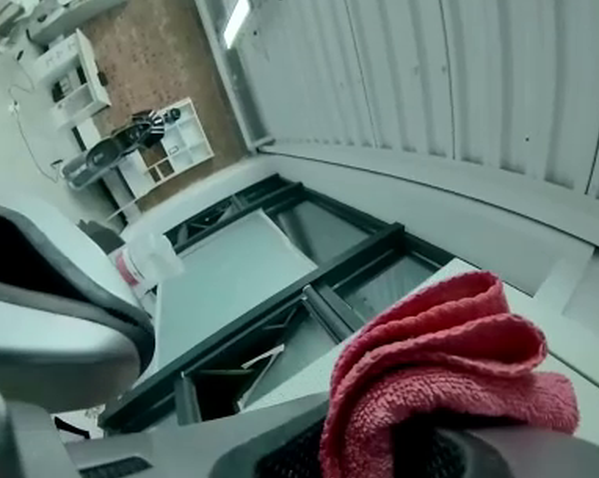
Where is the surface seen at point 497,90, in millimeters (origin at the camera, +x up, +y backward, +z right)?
(718, -753, 813)

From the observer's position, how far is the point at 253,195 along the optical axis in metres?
3.61

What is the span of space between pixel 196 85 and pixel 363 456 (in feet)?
16.60

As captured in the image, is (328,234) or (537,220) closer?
(537,220)

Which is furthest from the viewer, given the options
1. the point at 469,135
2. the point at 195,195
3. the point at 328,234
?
the point at 195,195

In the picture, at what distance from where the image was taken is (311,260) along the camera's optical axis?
69.53 inches

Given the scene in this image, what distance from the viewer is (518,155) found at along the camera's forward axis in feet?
2.63

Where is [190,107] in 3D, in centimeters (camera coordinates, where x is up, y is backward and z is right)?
(222.4, -391.4, -191.4)

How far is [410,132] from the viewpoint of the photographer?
139.9cm

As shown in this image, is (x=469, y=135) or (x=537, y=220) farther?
(x=469, y=135)

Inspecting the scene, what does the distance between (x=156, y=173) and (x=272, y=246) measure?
3.29 meters

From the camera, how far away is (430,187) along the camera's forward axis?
1.13 metres

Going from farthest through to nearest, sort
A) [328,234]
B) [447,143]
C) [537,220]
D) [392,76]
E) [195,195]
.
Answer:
1. [195,195]
2. [328,234]
3. [392,76]
4. [447,143]
5. [537,220]

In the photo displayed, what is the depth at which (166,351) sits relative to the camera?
1.46 m

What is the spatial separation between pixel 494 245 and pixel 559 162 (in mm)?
478

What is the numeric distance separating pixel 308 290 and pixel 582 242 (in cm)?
126.4

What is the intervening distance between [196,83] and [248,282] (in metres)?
3.96

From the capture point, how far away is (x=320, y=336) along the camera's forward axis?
1.17 m

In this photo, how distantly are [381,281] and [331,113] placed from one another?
1.69 metres

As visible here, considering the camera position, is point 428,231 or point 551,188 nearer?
point 551,188

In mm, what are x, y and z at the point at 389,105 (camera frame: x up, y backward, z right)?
(921, -1453, 554)

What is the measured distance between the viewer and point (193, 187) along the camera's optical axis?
13.572ft

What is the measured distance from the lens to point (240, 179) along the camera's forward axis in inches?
149.39
